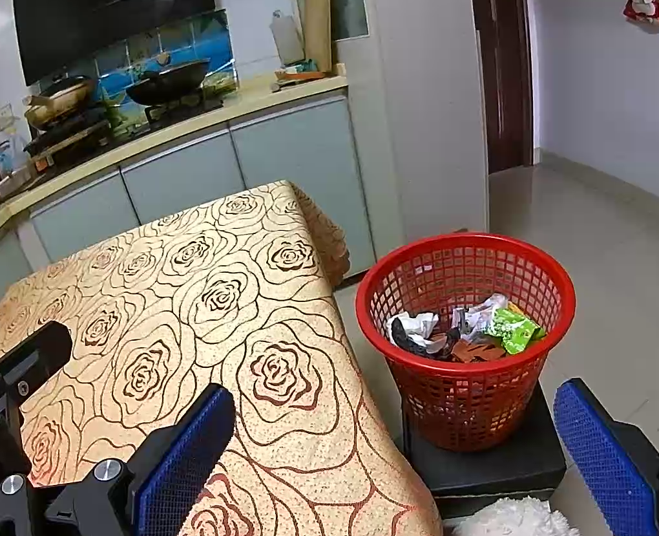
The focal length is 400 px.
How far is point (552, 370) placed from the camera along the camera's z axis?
978 millimetres

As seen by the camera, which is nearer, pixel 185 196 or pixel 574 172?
pixel 185 196

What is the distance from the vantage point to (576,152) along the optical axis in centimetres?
191.2

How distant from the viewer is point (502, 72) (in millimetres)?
1905

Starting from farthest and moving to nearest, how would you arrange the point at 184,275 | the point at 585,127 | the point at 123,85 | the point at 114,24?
the point at 585,127 > the point at 123,85 > the point at 114,24 > the point at 184,275

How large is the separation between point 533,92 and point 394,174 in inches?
63.53

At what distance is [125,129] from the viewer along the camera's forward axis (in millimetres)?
1309

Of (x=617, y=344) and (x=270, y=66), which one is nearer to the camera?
(x=617, y=344)

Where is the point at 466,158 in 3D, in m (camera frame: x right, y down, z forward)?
(0.397, -0.330, 1.099)

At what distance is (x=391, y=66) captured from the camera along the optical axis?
90.9 cm

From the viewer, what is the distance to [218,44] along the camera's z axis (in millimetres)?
1438

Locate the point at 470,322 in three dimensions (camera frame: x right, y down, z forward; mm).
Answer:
(149, 58, 404)

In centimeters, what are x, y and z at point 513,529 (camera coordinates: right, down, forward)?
(14.2, 21.7, 25.0)

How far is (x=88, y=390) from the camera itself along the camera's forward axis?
33.9 centimetres

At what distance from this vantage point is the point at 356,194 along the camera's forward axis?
4.435 ft

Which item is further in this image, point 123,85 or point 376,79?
point 123,85

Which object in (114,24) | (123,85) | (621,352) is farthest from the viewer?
(123,85)

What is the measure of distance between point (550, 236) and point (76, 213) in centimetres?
180.8

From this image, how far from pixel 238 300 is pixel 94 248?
17.46 inches

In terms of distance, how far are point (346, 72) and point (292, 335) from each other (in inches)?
40.18

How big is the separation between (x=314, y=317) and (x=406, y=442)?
7.89 inches

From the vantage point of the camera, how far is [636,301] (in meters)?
1.081

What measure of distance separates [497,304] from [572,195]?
1.814m
